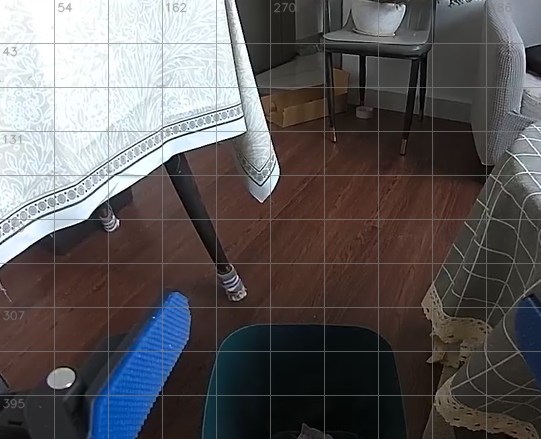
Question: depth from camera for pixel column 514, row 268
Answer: Around 35.1 cm.

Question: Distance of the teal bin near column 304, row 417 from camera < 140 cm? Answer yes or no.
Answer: Yes.

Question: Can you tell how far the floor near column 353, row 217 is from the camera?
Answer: Around 121.0 cm.

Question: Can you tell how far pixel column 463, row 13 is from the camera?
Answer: Around 147.8 cm.

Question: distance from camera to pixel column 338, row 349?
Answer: Around 53.9 cm.

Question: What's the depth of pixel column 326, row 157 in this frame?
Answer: Around 154.8 cm.

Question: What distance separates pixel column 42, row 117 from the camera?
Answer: Around 40.7 cm.

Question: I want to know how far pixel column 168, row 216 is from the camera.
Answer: Around 130.1 cm.

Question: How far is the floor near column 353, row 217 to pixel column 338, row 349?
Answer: Around 71.4 cm.

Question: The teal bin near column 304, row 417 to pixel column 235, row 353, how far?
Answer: Around 22.7 cm.

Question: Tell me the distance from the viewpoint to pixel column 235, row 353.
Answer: Around 53.0 cm.

